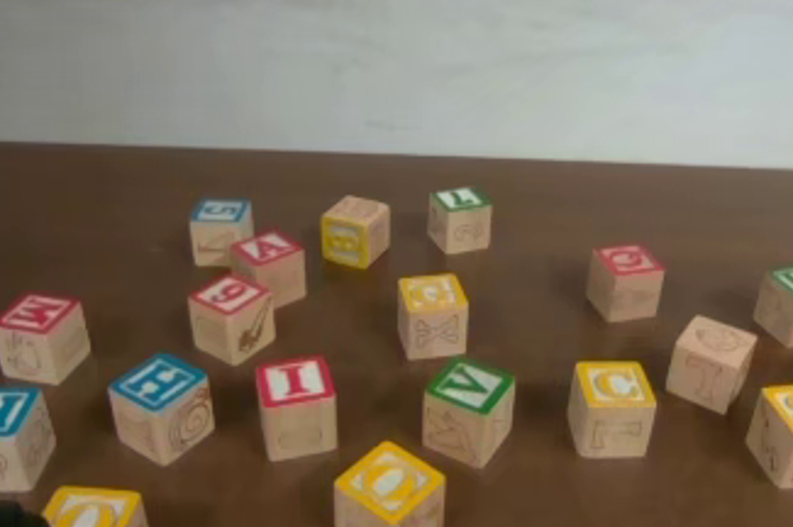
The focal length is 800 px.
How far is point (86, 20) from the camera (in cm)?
59.8
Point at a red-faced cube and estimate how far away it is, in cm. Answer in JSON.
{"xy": [623, 269], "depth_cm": 43.5}
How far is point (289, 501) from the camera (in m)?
0.32
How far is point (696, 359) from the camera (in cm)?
37.5
